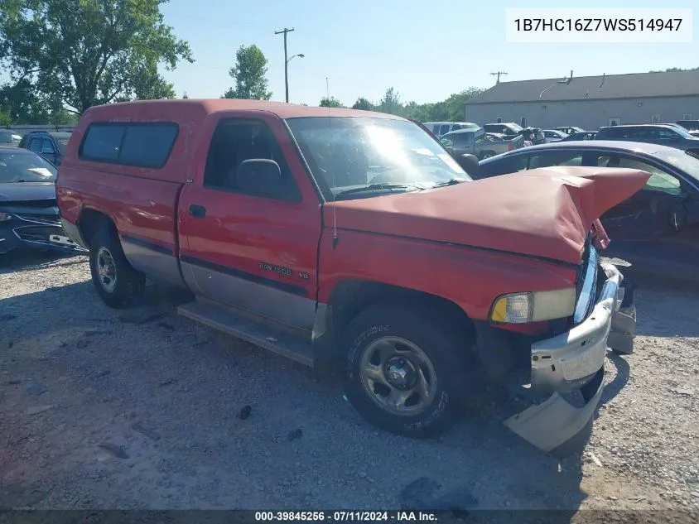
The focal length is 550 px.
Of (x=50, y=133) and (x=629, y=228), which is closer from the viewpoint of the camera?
(x=629, y=228)

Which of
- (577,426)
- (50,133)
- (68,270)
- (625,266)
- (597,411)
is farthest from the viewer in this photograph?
(50,133)

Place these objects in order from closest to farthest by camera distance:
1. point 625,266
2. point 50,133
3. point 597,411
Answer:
point 597,411
point 625,266
point 50,133

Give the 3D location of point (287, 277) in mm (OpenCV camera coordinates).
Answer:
(-412, 105, 3700)

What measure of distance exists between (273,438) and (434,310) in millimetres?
1272

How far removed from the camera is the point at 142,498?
286 cm

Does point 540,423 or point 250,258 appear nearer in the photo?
point 540,423

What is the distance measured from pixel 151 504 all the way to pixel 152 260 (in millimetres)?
2532

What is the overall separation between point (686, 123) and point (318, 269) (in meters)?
25.9

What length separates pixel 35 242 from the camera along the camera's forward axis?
7394 mm

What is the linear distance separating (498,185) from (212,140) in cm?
223

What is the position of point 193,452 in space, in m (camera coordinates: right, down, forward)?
(-0.92, 1.12, 3.26)

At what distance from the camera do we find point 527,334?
2.93 m

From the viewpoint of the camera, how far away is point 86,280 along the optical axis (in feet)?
22.4

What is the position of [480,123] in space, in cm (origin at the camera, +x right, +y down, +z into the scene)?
(1295, -1365, 5474)

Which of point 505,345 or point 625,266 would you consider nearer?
point 505,345

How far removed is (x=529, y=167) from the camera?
7014mm

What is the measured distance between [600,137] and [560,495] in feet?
50.2

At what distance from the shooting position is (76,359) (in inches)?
178

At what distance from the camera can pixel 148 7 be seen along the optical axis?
38947 millimetres

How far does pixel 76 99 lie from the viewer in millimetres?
39483

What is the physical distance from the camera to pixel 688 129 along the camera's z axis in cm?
2354

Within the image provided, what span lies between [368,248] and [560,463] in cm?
165
